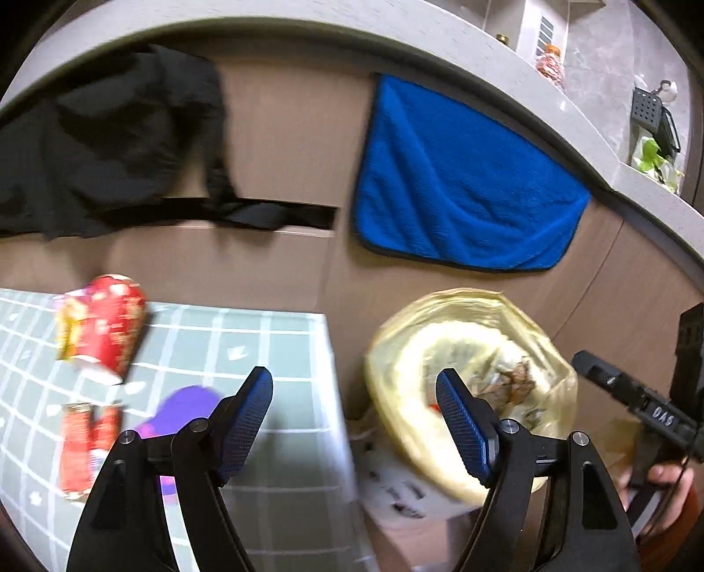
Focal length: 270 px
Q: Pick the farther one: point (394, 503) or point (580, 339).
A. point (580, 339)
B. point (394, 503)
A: A. point (580, 339)
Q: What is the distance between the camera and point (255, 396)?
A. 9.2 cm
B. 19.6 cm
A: A. 9.2 cm
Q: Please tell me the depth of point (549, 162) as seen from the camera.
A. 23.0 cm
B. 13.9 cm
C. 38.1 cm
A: A. 23.0 cm
